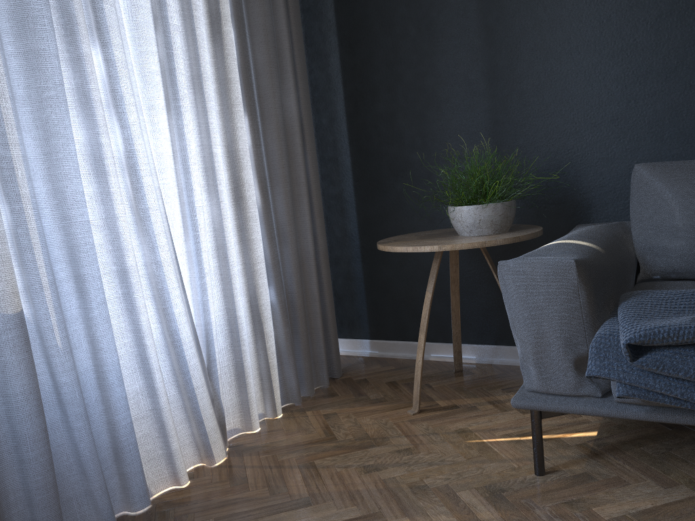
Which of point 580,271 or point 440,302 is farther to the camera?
point 440,302

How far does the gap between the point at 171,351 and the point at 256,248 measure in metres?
0.53

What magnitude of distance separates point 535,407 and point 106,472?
1.17 metres

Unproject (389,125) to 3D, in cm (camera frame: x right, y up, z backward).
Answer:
(19, 64, -267)

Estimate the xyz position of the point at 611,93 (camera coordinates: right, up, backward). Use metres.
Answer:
(0.97, 0.65, -2.20)

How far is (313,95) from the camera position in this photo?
2.84m

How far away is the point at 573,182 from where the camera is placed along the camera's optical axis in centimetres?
232

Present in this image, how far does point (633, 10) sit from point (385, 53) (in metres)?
0.98

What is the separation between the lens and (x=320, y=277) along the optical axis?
2.56m

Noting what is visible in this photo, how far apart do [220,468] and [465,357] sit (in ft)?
4.05

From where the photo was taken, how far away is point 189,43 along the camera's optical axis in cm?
195

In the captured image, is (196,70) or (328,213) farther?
(328,213)

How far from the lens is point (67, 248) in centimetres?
155

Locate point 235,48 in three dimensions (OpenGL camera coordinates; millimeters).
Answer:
(-392, 773, -2098)

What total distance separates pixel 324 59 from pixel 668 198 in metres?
1.62

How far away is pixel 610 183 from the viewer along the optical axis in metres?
2.25

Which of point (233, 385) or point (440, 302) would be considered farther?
point (440, 302)

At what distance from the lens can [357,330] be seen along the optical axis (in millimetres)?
2946

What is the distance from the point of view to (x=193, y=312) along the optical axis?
196cm

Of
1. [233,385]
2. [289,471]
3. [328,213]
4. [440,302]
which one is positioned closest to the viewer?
[289,471]

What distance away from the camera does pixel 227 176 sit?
211 cm

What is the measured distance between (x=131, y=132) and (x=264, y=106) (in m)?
0.71

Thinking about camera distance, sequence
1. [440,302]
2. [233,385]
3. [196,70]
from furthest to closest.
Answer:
1. [440,302]
2. [233,385]
3. [196,70]
